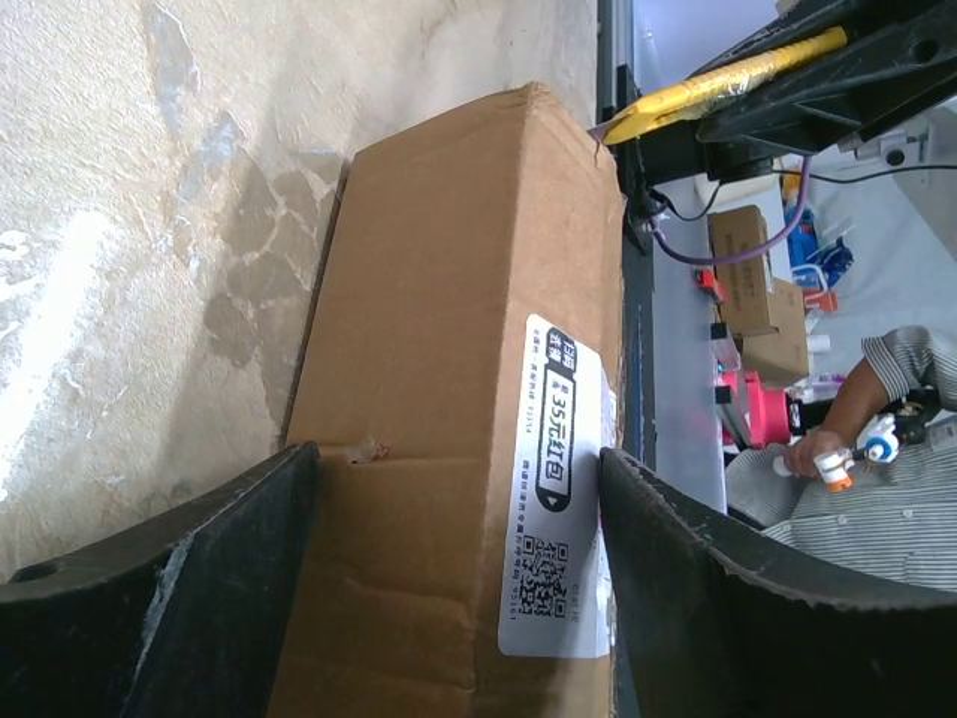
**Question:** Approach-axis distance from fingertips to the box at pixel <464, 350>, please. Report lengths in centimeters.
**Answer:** The box at pixel <464, 350>: 1.2 cm.

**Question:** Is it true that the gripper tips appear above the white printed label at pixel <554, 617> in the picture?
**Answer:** Yes.

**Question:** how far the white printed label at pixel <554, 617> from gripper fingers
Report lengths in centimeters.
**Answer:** The gap is 4.4 cm.

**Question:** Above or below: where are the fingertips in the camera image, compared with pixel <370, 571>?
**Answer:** In the camera image, the fingertips are above pixel <370, 571>.

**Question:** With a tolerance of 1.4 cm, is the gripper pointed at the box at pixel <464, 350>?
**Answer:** No.

